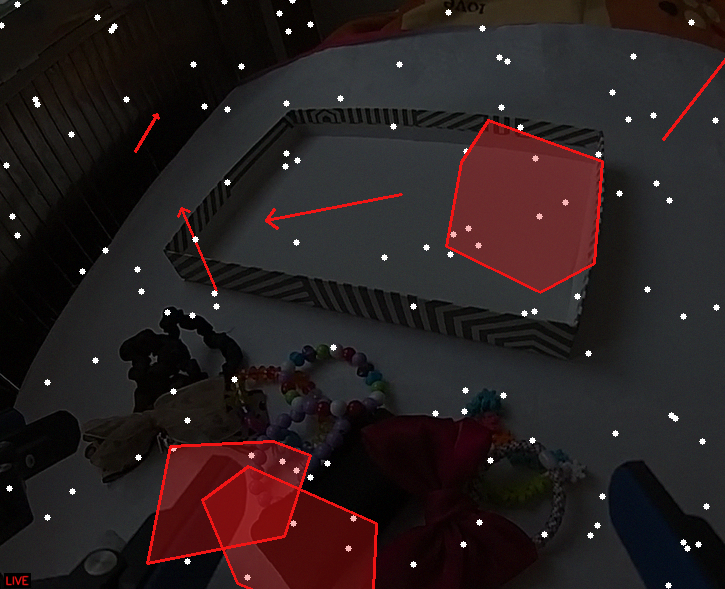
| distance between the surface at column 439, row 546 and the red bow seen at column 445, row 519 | 1.4 cm |
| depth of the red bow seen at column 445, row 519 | 21.0 cm |
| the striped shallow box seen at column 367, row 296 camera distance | 31.2 cm |
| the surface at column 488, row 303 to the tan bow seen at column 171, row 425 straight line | 22.6 cm |
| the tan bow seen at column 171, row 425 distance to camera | 28.2 cm |
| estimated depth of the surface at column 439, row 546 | 20.6 cm |
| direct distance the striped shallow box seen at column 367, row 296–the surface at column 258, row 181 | 23.3 cm |
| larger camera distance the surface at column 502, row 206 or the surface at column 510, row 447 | the surface at column 502, row 206 |
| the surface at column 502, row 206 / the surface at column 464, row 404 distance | 18.4 cm |
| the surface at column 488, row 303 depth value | 31.9 cm |
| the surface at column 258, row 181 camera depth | 47.9 cm |
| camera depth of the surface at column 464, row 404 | 27.7 cm |
